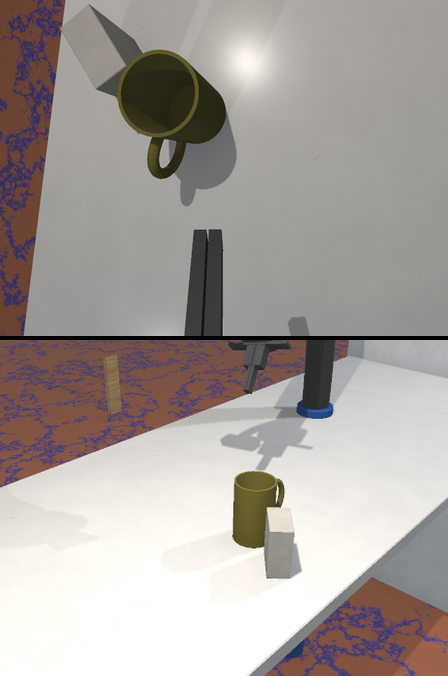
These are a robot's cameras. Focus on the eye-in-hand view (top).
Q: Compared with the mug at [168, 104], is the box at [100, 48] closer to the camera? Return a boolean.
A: true
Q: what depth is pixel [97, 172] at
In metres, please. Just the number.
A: 0.361
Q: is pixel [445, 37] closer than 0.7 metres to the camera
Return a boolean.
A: true
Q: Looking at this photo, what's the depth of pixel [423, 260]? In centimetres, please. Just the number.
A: 29.5
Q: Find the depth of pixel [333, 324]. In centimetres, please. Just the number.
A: 31.3
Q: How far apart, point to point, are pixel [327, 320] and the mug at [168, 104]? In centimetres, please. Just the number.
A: 27.8
